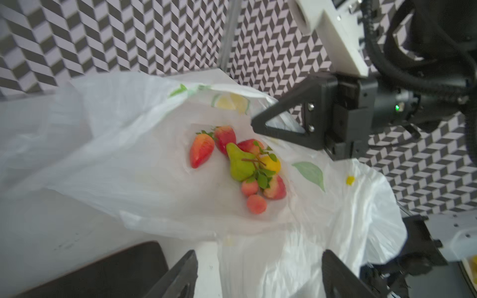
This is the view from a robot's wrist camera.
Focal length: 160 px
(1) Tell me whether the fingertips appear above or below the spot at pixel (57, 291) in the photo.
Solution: In the photo, the fingertips are above the spot at pixel (57, 291).
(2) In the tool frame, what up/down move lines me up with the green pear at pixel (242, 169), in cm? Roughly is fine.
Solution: Go 9 centimetres down.
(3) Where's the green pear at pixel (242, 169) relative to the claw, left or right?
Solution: The answer is left.
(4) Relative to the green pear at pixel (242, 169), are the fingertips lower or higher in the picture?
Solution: The fingertips are lower in the picture.
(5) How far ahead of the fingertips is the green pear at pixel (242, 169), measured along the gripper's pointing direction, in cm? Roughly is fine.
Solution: 25 centimetres forward.
